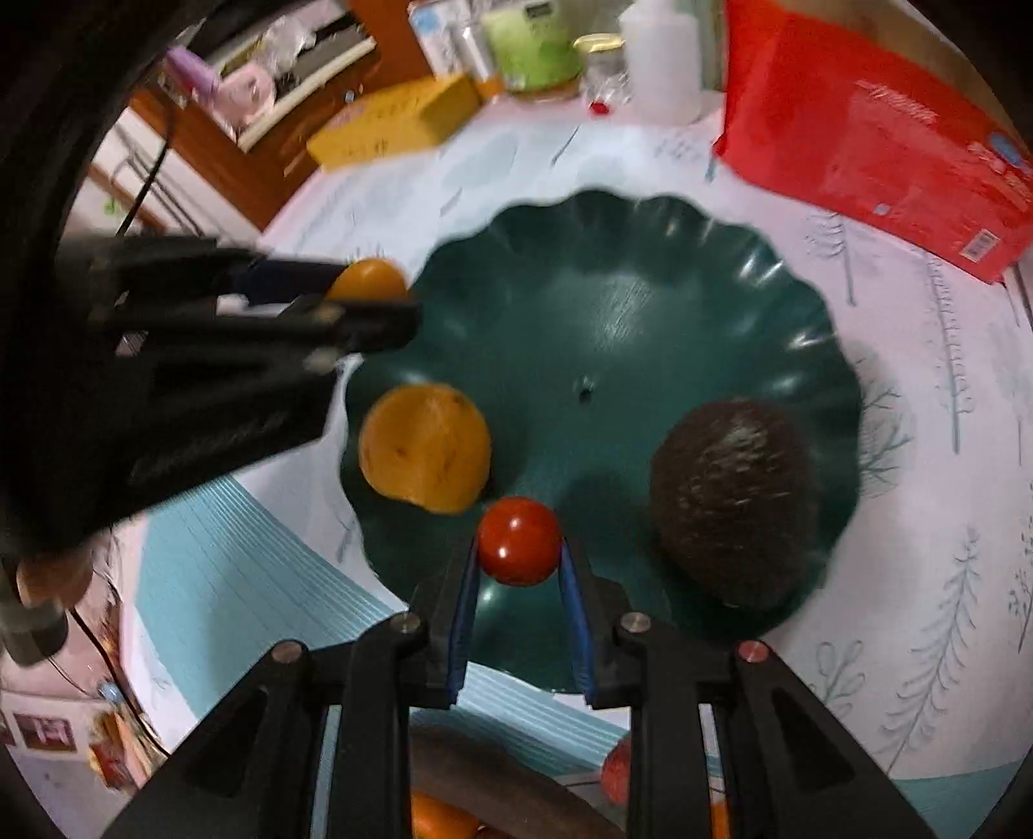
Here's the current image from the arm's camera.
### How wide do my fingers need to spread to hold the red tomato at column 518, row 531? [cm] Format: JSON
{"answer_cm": 2.4}

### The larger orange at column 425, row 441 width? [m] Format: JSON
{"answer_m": 0.052}

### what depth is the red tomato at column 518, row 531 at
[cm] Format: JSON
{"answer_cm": 10.7}

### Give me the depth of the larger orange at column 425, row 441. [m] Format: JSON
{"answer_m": 0.136}

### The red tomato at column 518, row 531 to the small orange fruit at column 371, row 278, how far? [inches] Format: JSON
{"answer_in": 4.0}

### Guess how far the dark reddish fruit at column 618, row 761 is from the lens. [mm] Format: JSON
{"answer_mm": 111}

